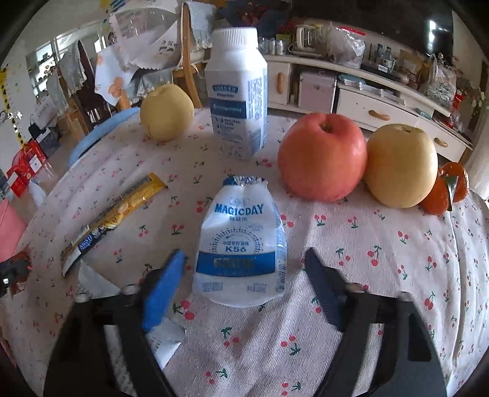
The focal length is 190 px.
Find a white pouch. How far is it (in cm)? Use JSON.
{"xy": [241, 244], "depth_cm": 11.3}
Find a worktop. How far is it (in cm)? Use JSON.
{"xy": [397, 260], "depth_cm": 11.2}
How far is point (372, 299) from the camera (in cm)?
5.9
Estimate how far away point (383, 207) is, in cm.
14.6
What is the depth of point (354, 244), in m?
0.128
